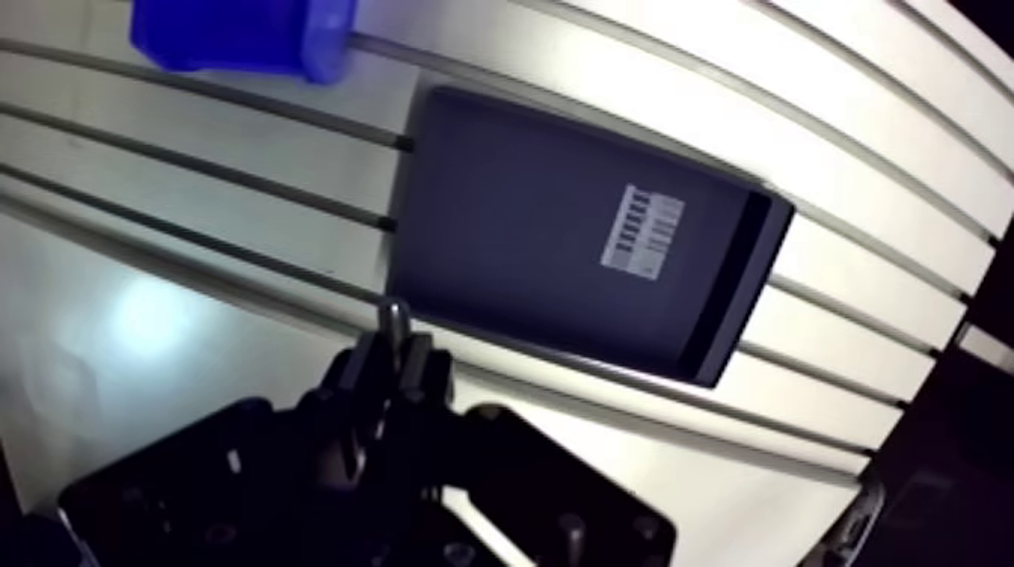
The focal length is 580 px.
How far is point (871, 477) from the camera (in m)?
0.413
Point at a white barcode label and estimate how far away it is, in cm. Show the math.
Position in the image: (649, 213)
Endpoints: (628, 272), (656, 194)
Apparent span = √((656 - 628)² + (272 - 194)²) = 83 px
True span ≈ 4.9 cm
Distance = focal length × true span / apparent span = 580 × 4.9 / 83 = 34.2 cm
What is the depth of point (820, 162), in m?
0.308
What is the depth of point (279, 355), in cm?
36.7
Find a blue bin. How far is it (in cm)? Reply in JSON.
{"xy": [261, 36], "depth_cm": 28.0}
